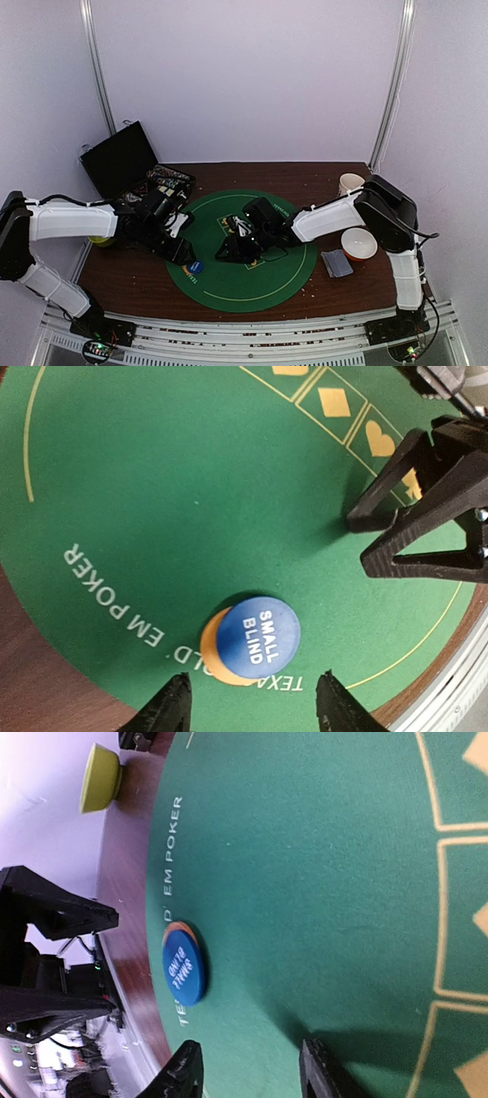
(1) How far to go forward till I'm level with the round orange disc at pixel (213,660)?
A. 0.054 metres B. 0.021 metres C. 0.034 metres
Solution: C.
(2) Which way is the round orange disc at pixel (213,660) from the fingertips, left or right, and how far?
A. 0.022 metres to the right B. 0.022 metres to the left
Solution: B.
